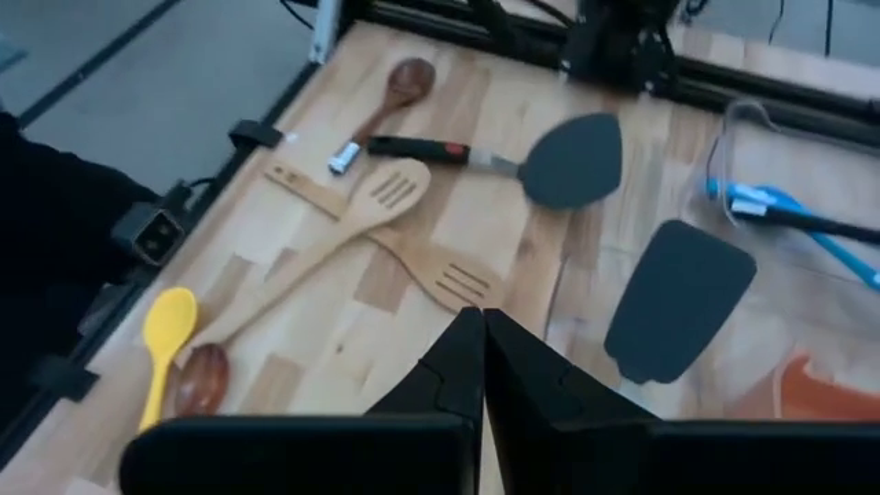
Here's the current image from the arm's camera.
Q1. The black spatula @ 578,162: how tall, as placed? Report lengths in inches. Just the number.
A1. 2.4

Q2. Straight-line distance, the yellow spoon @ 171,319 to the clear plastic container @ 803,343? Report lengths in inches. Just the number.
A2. 23.0

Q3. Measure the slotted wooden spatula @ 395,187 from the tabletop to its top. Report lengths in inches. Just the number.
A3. 0.8

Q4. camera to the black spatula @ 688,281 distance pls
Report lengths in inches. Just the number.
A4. 12.9

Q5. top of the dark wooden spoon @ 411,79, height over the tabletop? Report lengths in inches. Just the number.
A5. 0.9

